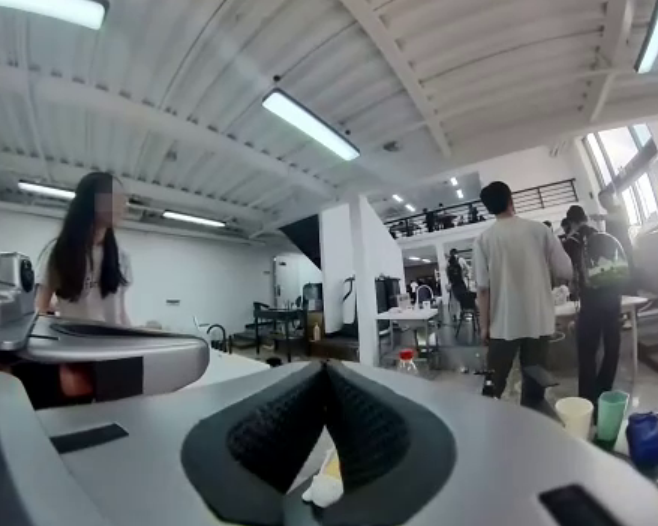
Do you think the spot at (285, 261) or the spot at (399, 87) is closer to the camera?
The spot at (399, 87)
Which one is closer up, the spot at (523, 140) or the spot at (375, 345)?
The spot at (523, 140)
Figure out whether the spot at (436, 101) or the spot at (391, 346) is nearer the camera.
The spot at (436, 101)
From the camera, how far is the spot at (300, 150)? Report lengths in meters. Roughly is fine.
2.8 m
